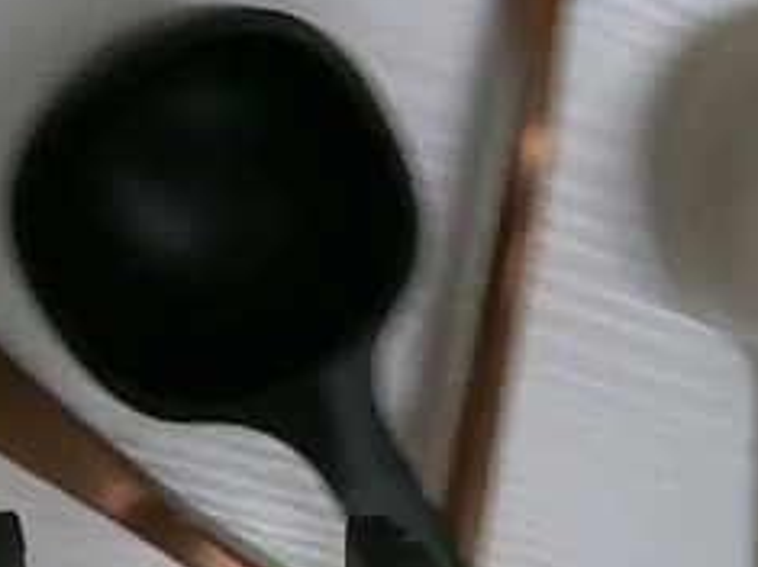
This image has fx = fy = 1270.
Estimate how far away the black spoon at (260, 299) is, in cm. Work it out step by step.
True size ≈ 4.1 cm
Endpoints: (54, 326), (403, 282)
Apparent size = √((403 - 54)² + (326 - 282)²) = 352 px
Depth = focal length · true size / apparent size = 1270 · 4.1 / 352 = 14.8 cm
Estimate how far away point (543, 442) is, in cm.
18.8
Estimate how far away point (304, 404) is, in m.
0.154
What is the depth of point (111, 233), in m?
0.151
